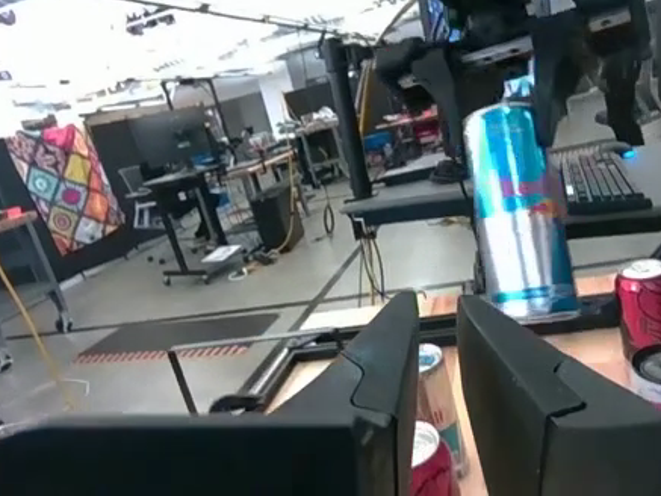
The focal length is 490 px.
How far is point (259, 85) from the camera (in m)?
5.495
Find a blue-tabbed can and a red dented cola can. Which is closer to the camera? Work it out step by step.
Blue-tabbed can: pixel (518, 183), depth ~ 30.0 cm
Red dented cola can: pixel (646, 289), depth ~ 55.9 cm
Depths: 30.0 < 55.9
Closer to the camera: blue-tabbed can
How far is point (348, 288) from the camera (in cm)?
340.0
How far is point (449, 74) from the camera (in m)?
0.343
